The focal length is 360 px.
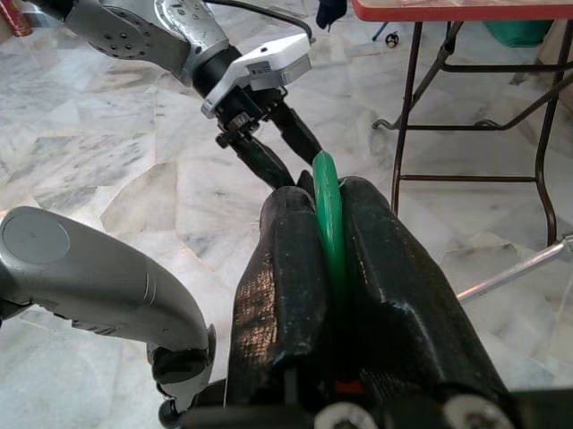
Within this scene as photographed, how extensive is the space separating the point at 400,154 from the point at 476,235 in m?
0.337

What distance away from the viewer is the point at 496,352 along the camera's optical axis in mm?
881

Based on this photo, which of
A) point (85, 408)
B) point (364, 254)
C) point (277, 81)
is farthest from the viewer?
point (85, 408)

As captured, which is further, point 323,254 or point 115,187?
point 115,187

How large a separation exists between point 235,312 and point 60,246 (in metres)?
0.322

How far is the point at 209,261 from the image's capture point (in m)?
1.061

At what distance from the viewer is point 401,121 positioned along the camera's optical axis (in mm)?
1070

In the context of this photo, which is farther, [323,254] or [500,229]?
[500,229]

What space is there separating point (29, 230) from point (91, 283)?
0.229 ft

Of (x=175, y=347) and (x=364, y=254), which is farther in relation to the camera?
(x=175, y=347)

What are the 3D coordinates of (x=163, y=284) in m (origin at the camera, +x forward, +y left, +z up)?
(0.407, 0.140, -0.083)

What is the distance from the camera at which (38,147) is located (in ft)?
4.721

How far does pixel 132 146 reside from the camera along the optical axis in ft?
4.635

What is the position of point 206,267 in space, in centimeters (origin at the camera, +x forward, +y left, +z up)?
(105.0, 23.4, -16.6)

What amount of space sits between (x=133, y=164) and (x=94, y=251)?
3.581ft

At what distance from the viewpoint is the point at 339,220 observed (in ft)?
0.236

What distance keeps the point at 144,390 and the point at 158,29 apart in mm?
851

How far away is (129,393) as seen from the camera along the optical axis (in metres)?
0.855

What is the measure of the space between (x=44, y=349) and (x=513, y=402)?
1132 mm

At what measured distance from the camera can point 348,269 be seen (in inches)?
2.59

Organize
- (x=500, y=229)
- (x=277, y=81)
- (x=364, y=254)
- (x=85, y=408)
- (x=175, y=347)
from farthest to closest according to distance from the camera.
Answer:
(x=500, y=229) > (x=85, y=408) > (x=175, y=347) > (x=277, y=81) > (x=364, y=254)

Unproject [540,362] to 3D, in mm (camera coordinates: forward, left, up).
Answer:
(865, -610, -365)

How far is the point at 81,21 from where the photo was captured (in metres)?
0.268
